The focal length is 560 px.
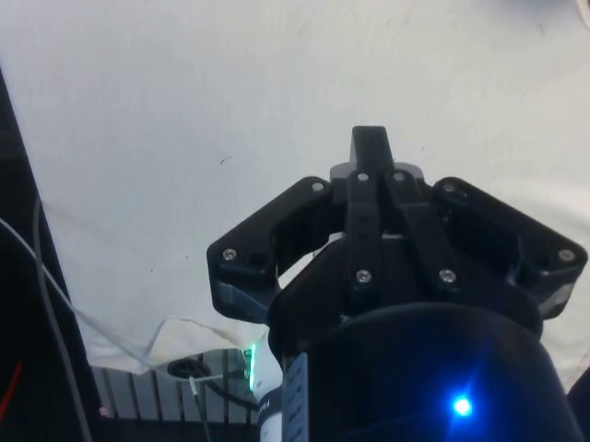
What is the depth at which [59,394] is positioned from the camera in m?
1.02

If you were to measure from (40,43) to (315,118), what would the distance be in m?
0.29

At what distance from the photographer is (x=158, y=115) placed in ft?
2.04

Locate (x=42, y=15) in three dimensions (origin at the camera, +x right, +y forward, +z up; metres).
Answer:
(-0.247, 0.549, 0.210)

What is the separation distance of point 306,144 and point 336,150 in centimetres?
3.6

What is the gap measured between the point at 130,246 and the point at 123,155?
0.15 m

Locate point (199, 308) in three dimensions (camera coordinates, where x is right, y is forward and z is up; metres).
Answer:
(-0.145, 0.837, -0.115)

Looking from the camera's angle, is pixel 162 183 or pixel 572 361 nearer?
pixel 162 183

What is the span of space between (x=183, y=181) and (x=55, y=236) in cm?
20.5

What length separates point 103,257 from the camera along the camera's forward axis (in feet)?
2.54

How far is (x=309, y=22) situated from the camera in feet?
1.79

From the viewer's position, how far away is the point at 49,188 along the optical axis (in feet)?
2.28

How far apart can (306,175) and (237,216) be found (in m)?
0.11

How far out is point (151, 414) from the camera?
0.99 metres

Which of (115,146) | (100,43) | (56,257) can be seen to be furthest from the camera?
(56,257)

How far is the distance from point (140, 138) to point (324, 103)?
0.21 meters

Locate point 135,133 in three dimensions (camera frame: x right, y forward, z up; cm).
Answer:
(-18.2, 63.8, 11.1)

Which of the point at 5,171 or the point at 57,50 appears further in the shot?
the point at 5,171

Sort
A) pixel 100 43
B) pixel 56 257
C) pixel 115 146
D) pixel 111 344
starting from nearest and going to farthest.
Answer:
pixel 100 43
pixel 115 146
pixel 56 257
pixel 111 344

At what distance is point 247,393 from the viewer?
94.2cm

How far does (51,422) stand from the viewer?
3.291 ft

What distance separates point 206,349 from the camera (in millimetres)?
874

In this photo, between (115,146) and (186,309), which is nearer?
(115,146)
